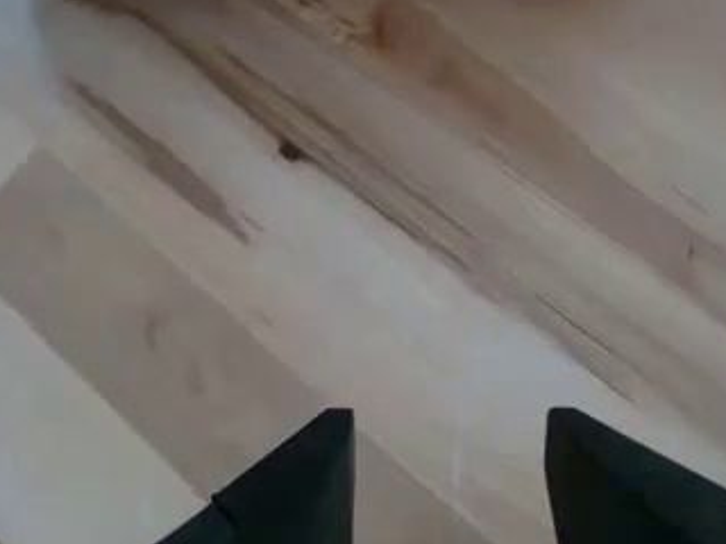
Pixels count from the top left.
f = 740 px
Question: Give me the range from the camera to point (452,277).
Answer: 0.210 m.

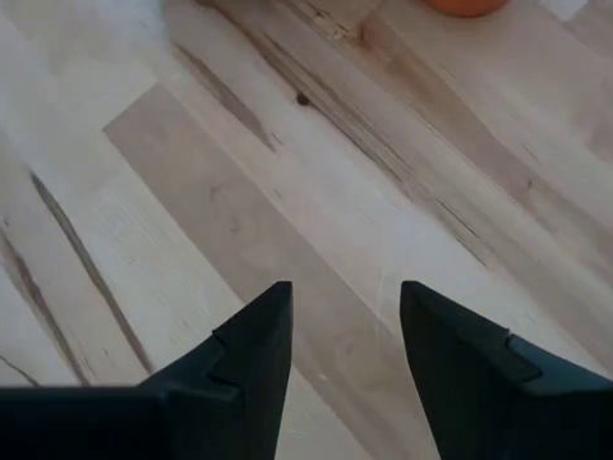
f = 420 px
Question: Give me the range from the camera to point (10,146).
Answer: 0.235 m.

